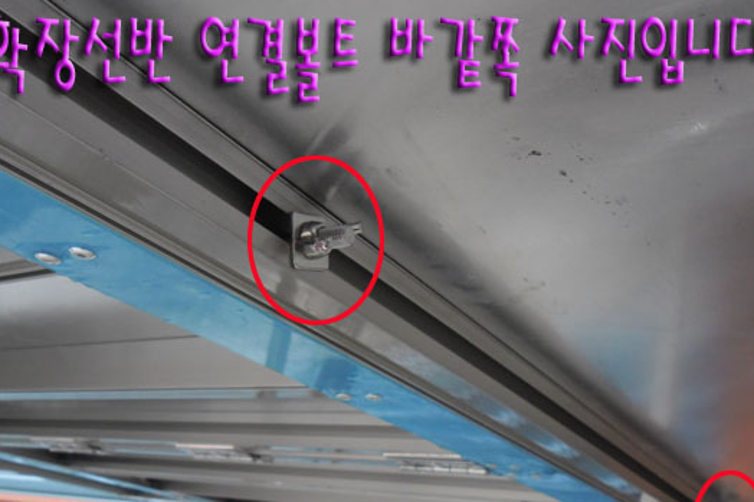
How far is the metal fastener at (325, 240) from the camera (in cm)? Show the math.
Endpoints: (290, 231), (361, 231)
Physical size ≈ 2.7 cm
Size in the image = 361 - 290 = 71 px
Focal length ≈ 750 px
Depth = focal length × physical size / size in the image = 750 × 2.7 / 71 = 28.5 cm
